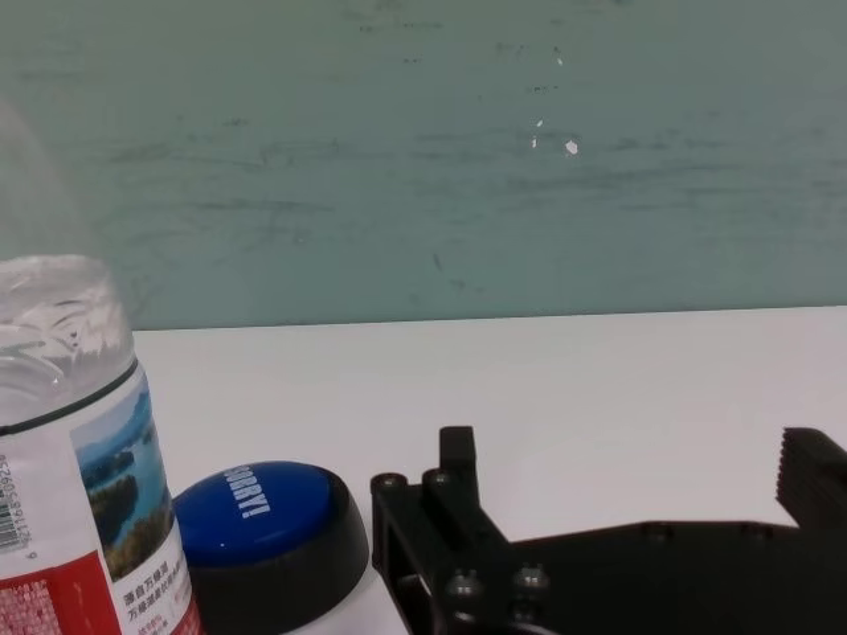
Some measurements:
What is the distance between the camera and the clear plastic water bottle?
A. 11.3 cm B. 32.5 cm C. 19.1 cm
C.
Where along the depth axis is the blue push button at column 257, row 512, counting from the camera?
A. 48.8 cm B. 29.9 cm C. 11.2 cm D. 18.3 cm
B.
